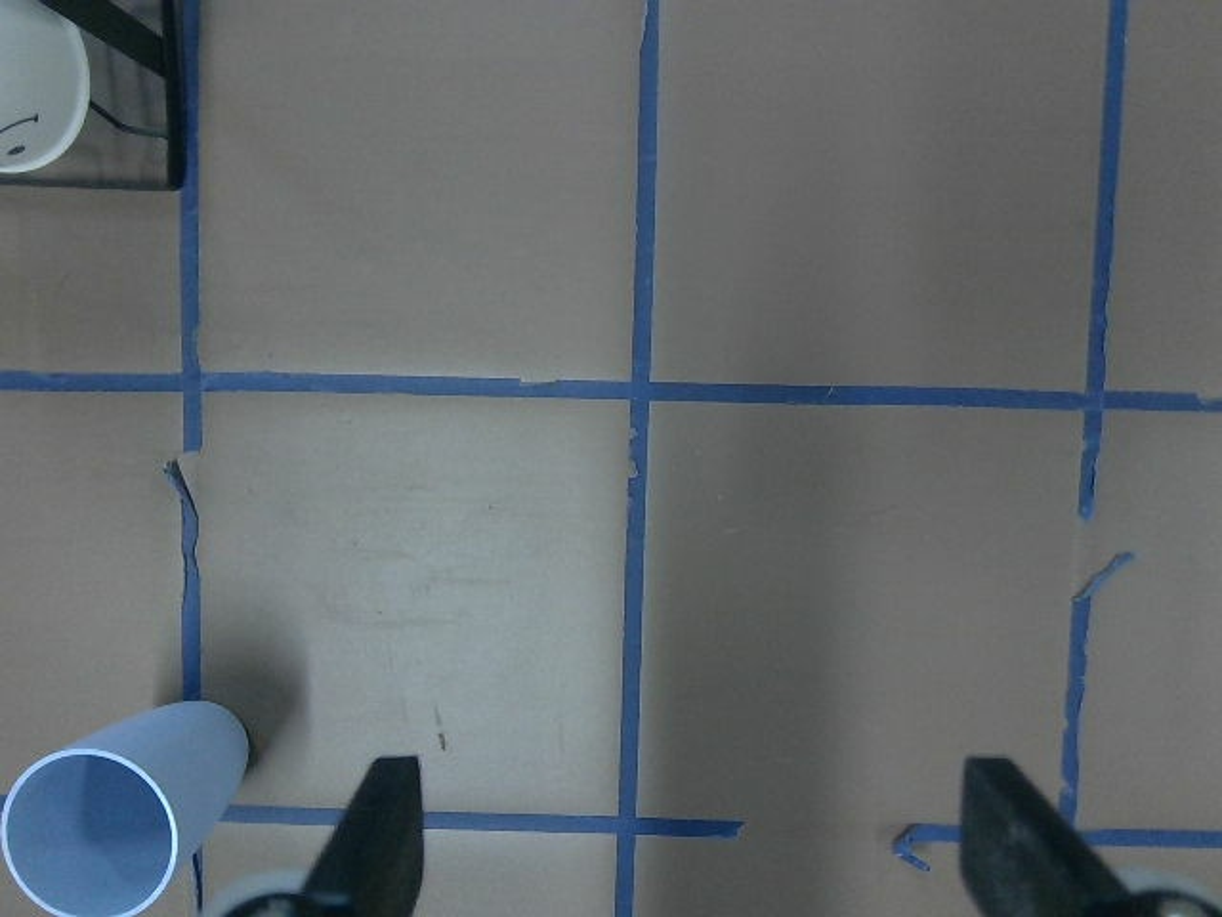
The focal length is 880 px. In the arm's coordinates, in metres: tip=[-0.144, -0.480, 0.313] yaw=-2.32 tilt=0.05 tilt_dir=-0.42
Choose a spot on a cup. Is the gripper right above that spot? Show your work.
Cup: pixel (104, 820)
Where the gripper would land: (649, 534)
Error right in the image ≈ -0.273 m
Error up in the image ≈ -0.134 m
Image right, in the arm's axes = (cos(yaw), sin(yaw)) = (cos(-2.32), sin(-2.32)) = (-0.681, -0.732)
Image up, in the arm's axes = (-sin(yaw), cos(yaw)) = (0.732, -0.681)
Move = error right * image right + error up * image up = -0.273 * (-0.681, -0.732) + (-0.134) * (0.732, -0.681) = (0.088, 0.291) m
Goal = tip + move = (-0.144, -0.480) + (0.088, 0.291) = (-0.056, -0.189) m
Distance to move = sqrt(0.088^2 + 0.291^2) = 0.304 m
Lined up (within 0.02 m)? 0.304 >= 0.02, so no
